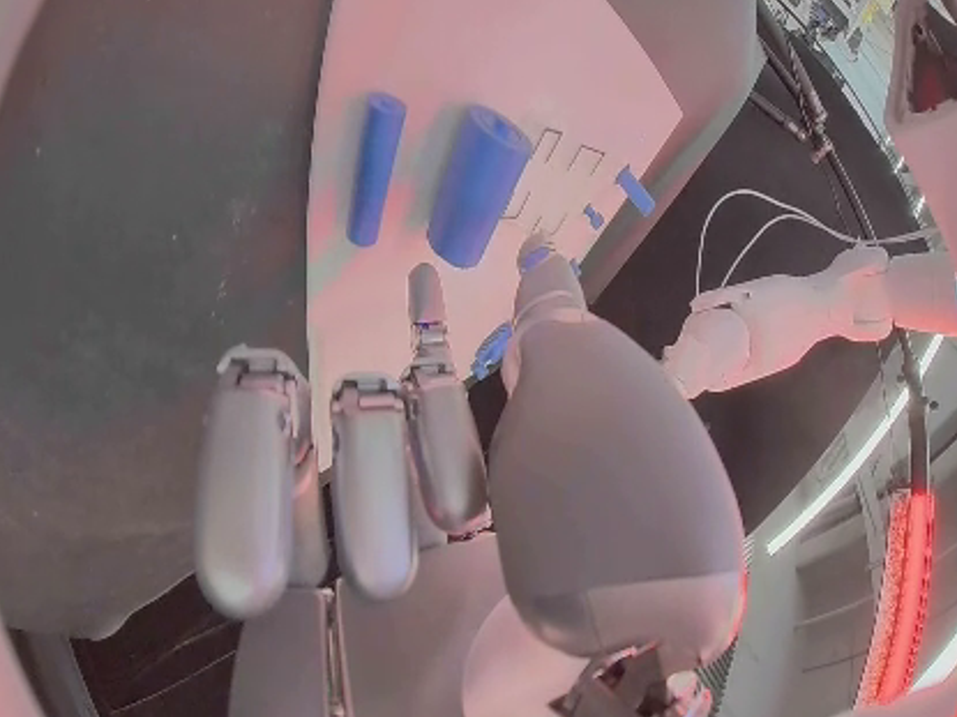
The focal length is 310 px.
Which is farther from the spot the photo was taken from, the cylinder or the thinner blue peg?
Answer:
The cylinder.
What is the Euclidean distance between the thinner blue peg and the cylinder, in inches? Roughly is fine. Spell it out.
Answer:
Two inches.
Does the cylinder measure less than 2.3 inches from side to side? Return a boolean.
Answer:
True
